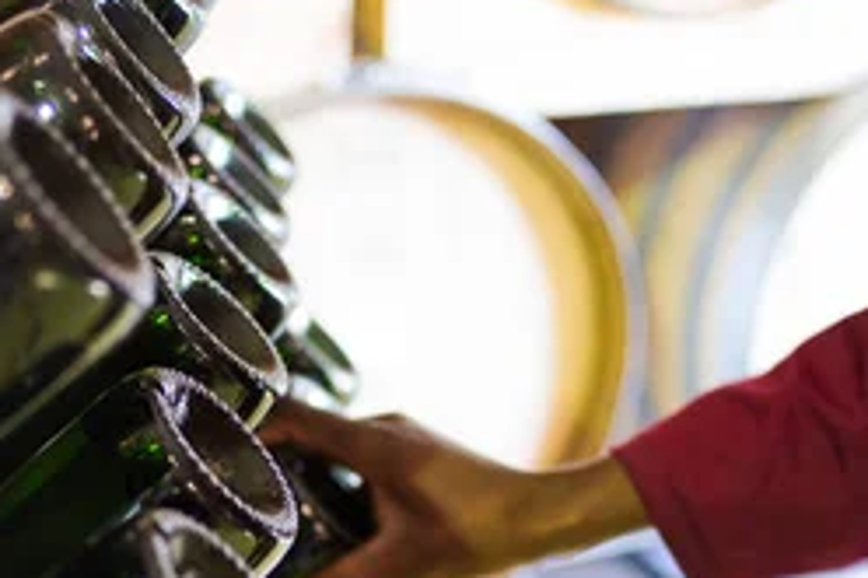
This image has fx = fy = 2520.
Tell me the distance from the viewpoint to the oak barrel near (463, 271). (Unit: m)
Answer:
2.676 m
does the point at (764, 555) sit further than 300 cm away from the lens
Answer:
nope
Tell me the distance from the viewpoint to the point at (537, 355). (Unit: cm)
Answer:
274.5 cm
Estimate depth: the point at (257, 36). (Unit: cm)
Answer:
241.8 cm
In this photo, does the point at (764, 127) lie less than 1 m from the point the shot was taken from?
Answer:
nope
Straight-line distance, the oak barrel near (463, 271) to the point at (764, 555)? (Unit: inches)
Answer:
35.4 in
